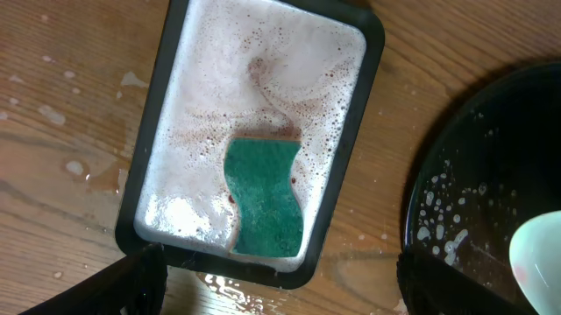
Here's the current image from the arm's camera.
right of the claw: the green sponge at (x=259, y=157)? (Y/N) N
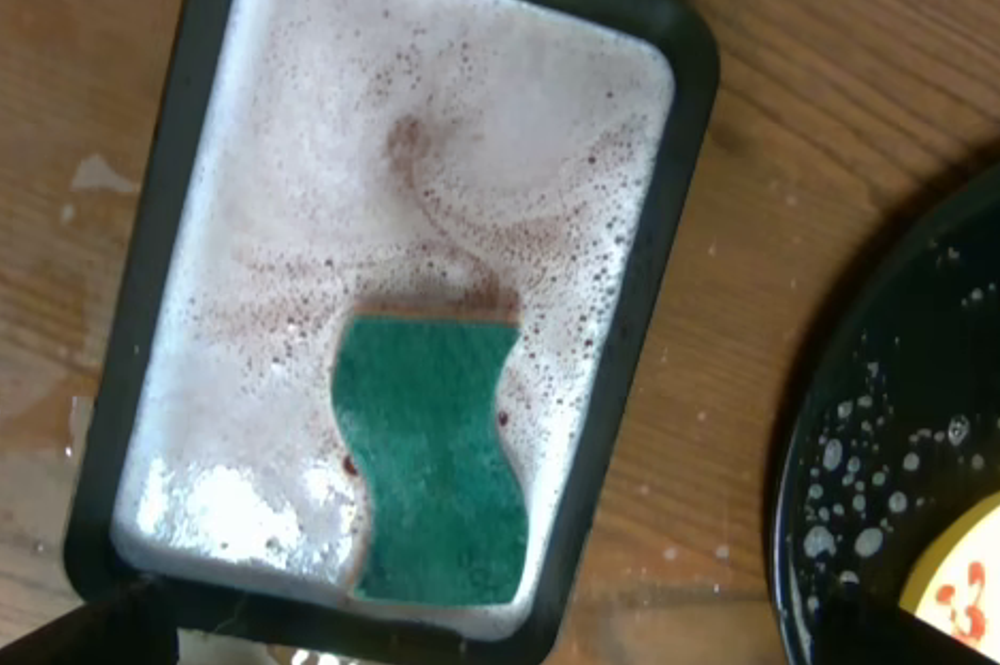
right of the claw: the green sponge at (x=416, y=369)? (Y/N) N
